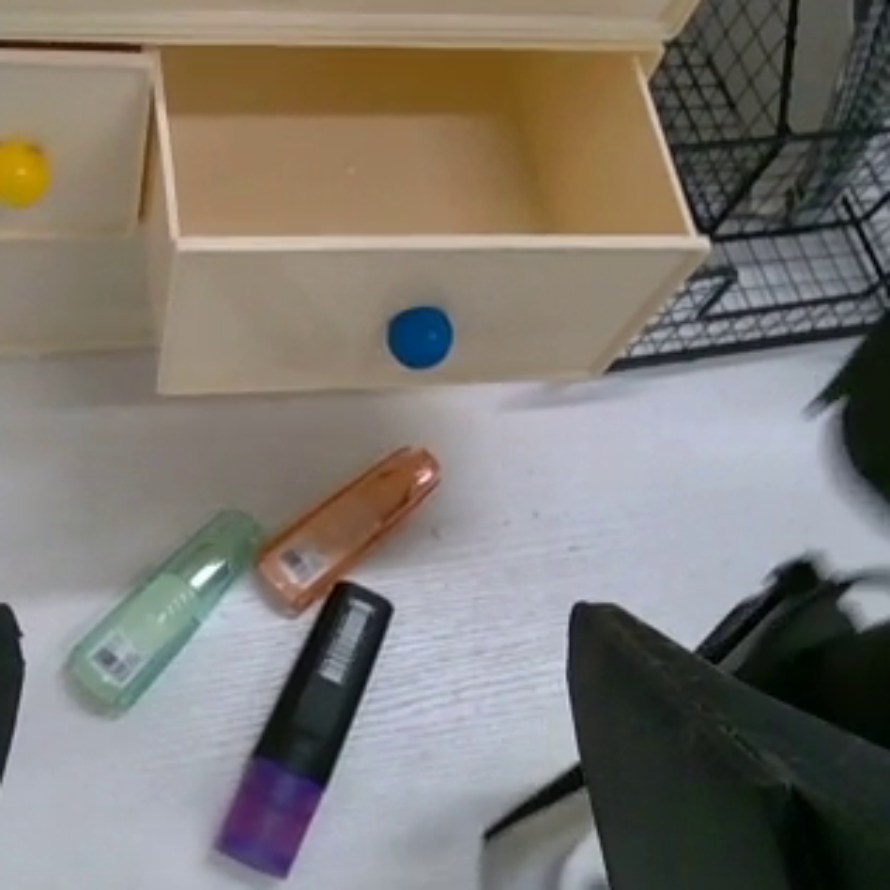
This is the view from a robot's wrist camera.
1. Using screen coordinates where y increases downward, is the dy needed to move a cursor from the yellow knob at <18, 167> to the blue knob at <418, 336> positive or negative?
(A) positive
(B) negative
A
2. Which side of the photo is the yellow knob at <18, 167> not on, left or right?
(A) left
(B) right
B
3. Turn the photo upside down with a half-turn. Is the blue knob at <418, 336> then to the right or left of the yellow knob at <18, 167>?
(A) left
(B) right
A
